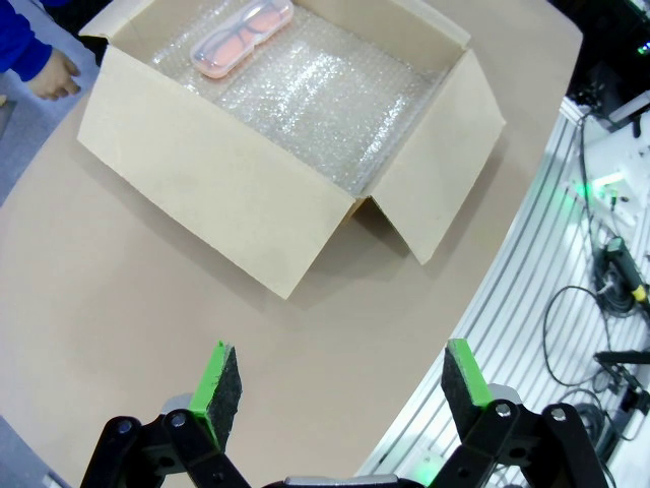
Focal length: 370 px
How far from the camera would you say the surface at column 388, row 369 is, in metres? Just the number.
0.406
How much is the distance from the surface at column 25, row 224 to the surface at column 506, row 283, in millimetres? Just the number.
760
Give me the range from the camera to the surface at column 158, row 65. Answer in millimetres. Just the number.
428
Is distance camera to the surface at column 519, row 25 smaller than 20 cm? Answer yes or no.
no
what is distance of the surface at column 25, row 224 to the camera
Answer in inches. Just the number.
14.8
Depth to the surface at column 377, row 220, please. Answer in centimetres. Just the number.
43.4
